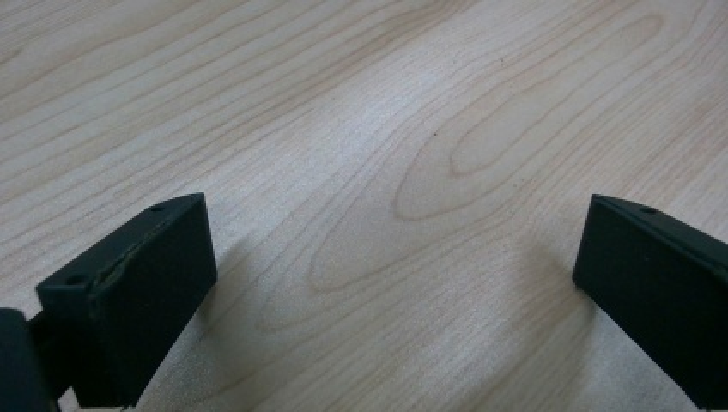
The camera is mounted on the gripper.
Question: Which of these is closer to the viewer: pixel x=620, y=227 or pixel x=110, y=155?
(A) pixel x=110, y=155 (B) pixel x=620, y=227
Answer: B

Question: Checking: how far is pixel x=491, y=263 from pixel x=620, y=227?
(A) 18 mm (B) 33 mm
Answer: B

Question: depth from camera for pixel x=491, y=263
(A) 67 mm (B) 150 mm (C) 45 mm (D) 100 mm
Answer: D

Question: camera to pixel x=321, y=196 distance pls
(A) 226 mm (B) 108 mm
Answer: B

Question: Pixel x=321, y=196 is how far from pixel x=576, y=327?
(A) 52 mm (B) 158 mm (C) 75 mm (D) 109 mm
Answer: C

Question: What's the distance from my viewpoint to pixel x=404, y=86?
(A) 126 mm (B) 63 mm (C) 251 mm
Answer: A

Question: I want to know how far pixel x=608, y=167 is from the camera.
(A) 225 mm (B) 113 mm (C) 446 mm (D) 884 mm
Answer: B

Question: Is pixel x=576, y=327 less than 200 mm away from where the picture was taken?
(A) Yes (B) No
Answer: A

